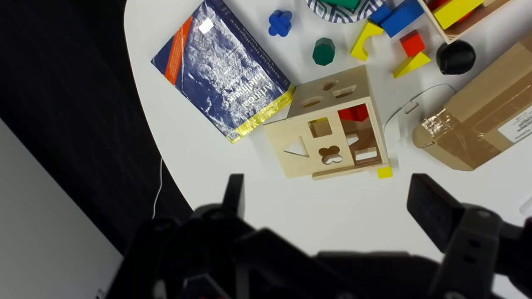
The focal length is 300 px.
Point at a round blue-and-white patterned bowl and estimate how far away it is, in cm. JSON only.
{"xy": [341, 17], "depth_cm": 50.8}
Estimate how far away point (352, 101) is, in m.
0.471
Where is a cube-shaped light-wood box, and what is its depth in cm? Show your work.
Pixel: (338, 136)
Edges: (270, 143), (378, 115)
Apparent size = √((378 - 270)² + (143 - 115)²) = 112 px
Actual size ≈ 19.2 cm
Depth = focal length · actual size / apparent size = 300 · 19.2 / 112 = 51.4 cm
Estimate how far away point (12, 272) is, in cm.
163.7
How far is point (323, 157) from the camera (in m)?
0.563
